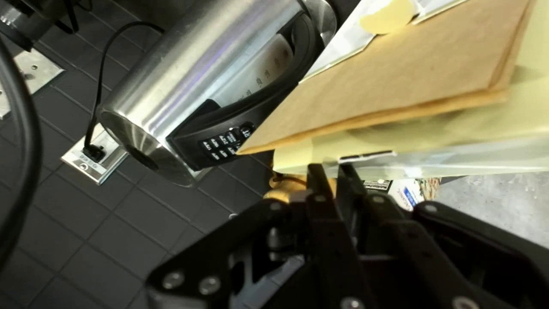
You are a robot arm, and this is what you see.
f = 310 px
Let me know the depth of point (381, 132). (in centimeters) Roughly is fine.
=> 14 cm
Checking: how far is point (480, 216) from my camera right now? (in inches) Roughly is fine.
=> 32 in
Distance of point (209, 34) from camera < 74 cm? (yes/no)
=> yes
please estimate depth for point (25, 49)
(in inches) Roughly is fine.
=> 17 in
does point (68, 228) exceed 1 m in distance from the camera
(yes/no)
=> no
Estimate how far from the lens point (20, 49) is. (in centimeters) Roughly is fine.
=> 49 cm
